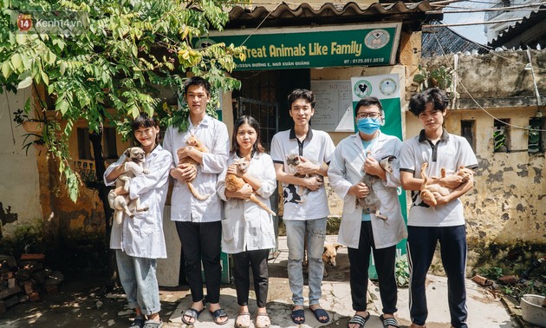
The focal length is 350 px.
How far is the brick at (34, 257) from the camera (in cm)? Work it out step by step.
Endpoints: (20, 257), (45, 256)
Physical span ≈ 39.1 cm
Apparent span = sqrt((45 - 20)^2 + (257 - 256)^2) = 25 px
Distance = focal length * physical span / apparent span = 350 * 39.1 / 25 = 547.4 cm
